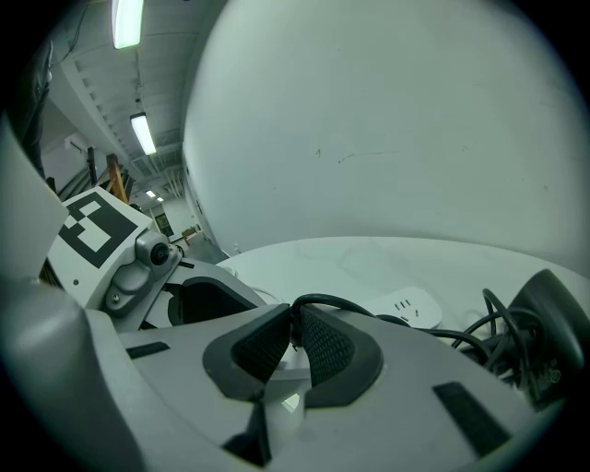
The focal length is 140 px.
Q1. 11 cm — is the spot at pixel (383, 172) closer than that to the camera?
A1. Nope

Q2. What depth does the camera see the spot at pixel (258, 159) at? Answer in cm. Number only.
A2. 53.2

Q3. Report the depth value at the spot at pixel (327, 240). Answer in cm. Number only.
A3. 33.8

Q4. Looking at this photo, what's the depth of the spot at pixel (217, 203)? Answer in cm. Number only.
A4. 132.7

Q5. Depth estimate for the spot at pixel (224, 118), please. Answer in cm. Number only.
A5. 58.7

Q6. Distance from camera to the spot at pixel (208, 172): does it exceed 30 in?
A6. Yep

